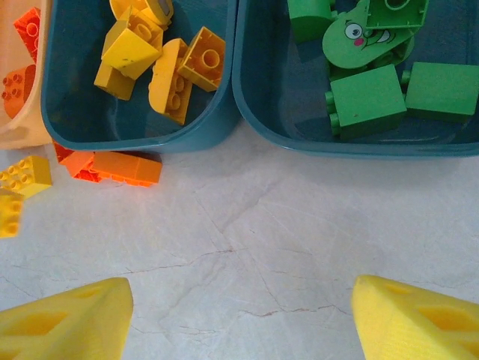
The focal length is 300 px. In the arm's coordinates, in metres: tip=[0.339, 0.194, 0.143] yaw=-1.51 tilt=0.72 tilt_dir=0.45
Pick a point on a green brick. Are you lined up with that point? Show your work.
Green brick: pixel (443, 90)
Spot straight below the gripper: (296, 262)
Gap right in the picture ≈ 0.100 m
Gap up in the picture ≈ 0.105 m
Picture right, in the arm's axes = (cos(yaw), sin(yaw)) = (cos(-1.51), sin(-1.51)) = (0.061, -0.998)
Picture up, in the arm's axes = (-sin(yaw), cos(yaw)) = (0.998, 0.061)
Move = gap right × picture right + gap up × picture up = 0.100 × (0.061, -0.998) + 0.105 × (0.998, 0.061) = (0.111, -0.093) m
Target = tip + move = (0.339, 0.194) + (0.111, -0.093) = (0.450, 0.101) m
Length of the move = √(0.111² + (-0.093)²) = 0.145 m
Lined up (within 0.02 m)? 0.145 ≥ 0.02, so no
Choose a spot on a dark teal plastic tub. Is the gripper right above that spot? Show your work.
Dark teal plastic tub: pixel (85, 119)
Spot straight below the gripper: (296, 262)
Gap right in the picture ≈ -0.176 m
Gap up in the picture ≈ 0.123 m
Picture right, in the arm's axes = (cos(yaw), sin(yaw)) = (cos(-1.51), sin(-1.51)) = (0.061, -0.998)
Picture up, in the arm's axes = (-sin(yaw), cos(yaw)) = (0.998, 0.061)
Move = gap right × picture right + gap up × picture up = -0.176 × (0.061, -0.998) + 0.123 × (0.998, 0.061) = (0.112, 0.183) m
Target = tip + move = (0.339, 0.194) + (0.112, 0.183) = (0.451, 0.377) m
Length of the move = √(0.112² + 0.183²) = 0.215 m
Lined up (within 0.02 m)? 0.215 ≥ 0.02, so no
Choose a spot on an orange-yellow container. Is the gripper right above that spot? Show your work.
Orange-yellow container: pixel (24, 130)
Spot straight below the gripper: (296, 262)
Gap right in the picture ≈ -0.221 m
Gap up in the picture ≈ 0.111 m
Picture right, in the arm's axes = (cos(yaw), sin(yaw)) = (cos(-1.51), sin(-1.51)) = (0.061, -0.998)
Picture up, in the arm's axes = (-sin(yaw), cos(yaw)) = (0.998, 0.061)
Move = gap right × picture right + gap up × picture up = -0.221 × (0.061, -0.998) + 0.111 × (0.998, 0.061) = (0.097, 0.227) m
Target = tip + move = (0.339, 0.194) + (0.097, 0.227) = (0.436, 0.421) m
Length of the move = √(0.097² + 0.227²) = 0.247 m
Lined up (within 0.02 m)? 0.247 ≥ 0.02, so no
